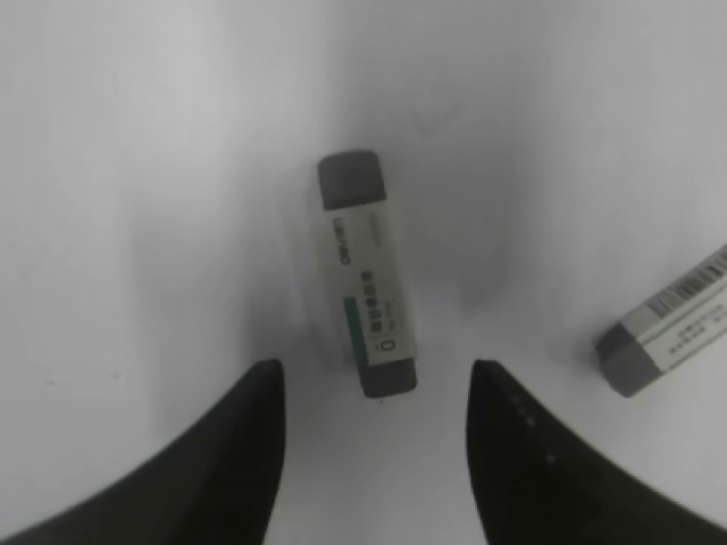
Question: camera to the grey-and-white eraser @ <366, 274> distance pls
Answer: about 0.139 metres

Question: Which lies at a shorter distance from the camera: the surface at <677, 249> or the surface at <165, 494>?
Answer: the surface at <165, 494>

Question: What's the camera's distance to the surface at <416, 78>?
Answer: about 0.131 metres

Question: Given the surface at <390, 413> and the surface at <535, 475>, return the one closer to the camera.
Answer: the surface at <535, 475>

